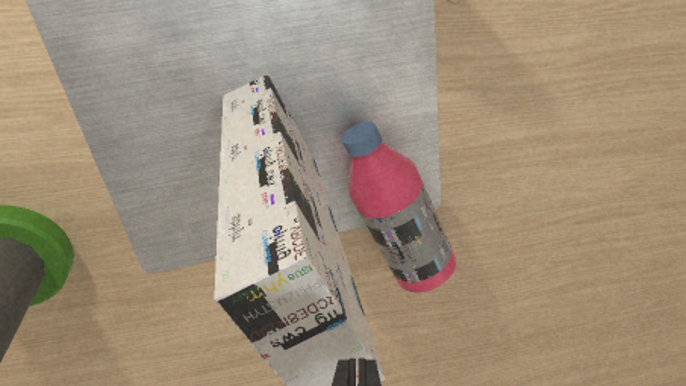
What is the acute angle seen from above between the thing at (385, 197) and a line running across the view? 65 deg.
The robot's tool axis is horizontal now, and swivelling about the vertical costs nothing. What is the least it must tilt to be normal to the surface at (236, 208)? 0 deg.
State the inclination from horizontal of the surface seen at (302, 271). 1 deg.
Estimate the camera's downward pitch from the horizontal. 58 deg.
